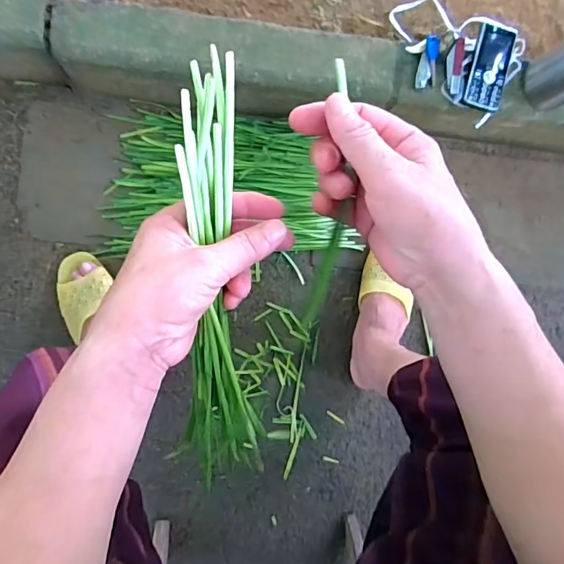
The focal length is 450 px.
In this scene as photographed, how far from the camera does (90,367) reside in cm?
23.8

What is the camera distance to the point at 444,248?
0.250m

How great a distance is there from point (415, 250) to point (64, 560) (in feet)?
0.837

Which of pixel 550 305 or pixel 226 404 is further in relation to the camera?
pixel 550 305

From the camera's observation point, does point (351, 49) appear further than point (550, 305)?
No

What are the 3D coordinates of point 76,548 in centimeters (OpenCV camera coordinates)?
(-11.2, 14.6, 24.7)

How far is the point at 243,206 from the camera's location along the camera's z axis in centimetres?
31.3

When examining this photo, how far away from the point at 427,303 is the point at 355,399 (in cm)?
54.7

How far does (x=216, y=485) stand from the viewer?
75.5 cm

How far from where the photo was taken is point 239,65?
659mm

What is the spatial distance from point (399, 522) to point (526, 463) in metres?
0.234

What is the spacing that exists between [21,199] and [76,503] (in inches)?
25.60

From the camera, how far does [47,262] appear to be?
758 mm

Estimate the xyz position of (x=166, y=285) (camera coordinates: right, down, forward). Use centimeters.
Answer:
(-6.3, 0.2, 24.6)

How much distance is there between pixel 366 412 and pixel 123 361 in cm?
62.7

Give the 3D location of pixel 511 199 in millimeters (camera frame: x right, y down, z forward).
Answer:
(429, -155, 845)

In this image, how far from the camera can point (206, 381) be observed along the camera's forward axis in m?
0.343

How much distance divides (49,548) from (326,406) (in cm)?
59.2

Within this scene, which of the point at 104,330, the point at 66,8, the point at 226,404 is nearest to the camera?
the point at 104,330

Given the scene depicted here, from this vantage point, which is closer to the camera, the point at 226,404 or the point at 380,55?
the point at 226,404

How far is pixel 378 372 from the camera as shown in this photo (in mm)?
665

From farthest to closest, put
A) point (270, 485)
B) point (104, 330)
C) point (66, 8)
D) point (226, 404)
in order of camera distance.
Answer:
point (270, 485) → point (66, 8) → point (226, 404) → point (104, 330)

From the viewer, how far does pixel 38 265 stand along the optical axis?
2.476 ft
